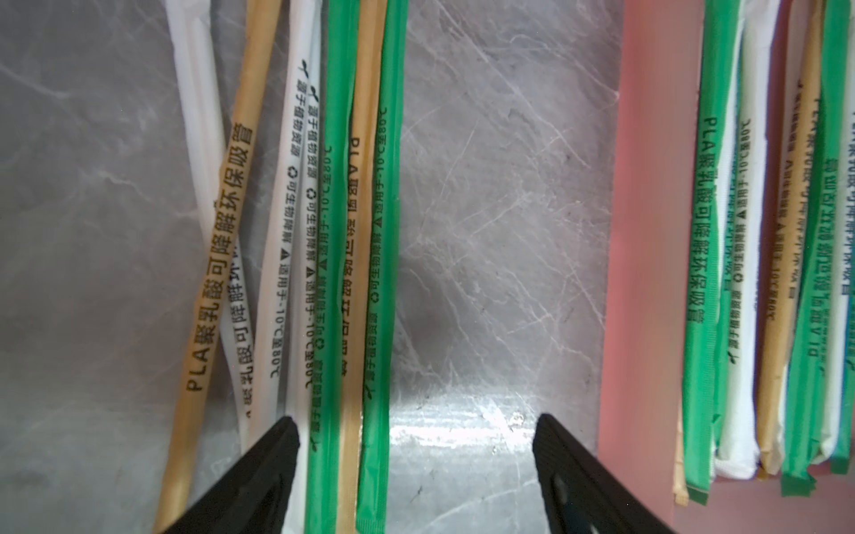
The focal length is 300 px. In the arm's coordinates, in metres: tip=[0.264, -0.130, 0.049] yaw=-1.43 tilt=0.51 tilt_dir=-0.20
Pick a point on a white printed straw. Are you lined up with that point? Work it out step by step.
White printed straw: pixel (286, 186)
Going straight down, the gripper lands at: (405, 386)
Offset right in the image ≈ -0.046 m
Offset up in the image ≈ 0.078 m
Image right, in the arm's axes = (cos(yaw), sin(yaw)) = (cos(-1.43), sin(-1.43)) = (0.140, -0.990)
Image up, in the arm's axes = (-sin(yaw), cos(yaw)) = (0.990, 0.140)
Move = offset right × image right + offset up × image up = -0.046 × (0.140, -0.990) + 0.078 × (0.990, 0.140) = (0.071, 0.056) m
Target = tip + move = (0.264, -0.130) + (0.071, 0.056) = (0.335, -0.074) m
Distance to move = √(0.071² + 0.056²) = 0.090 m
Lined up (within 0.02 m)? 0.090 ≥ 0.02, so no
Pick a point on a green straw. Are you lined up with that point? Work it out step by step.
Green straw: pixel (343, 17)
Going straight down, the gripper lands at: (405, 386)
Offset right in the image ≈ -0.026 m
Offset up in the image ≈ 0.144 m
Image right, in the arm's axes = (cos(yaw), sin(yaw)) = (cos(-1.43), sin(-1.43)) = (0.140, -0.990)
Image up, in the arm's axes = (-sin(yaw), cos(yaw)) = (0.990, 0.140)
Move = offset right × image right + offset up × image up = -0.026 × (0.140, -0.990) + 0.144 × (0.990, 0.140) = (0.139, 0.046) m
Target = tip + move = (0.264, -0.130) + (0.139, 0.046) = (0.403, -0.084) m
Distance to move = √(0.139² + 0.046²) = 0.146 m
Lined up (within 0.02 m)? 0.146 ≥ 0.02, so no
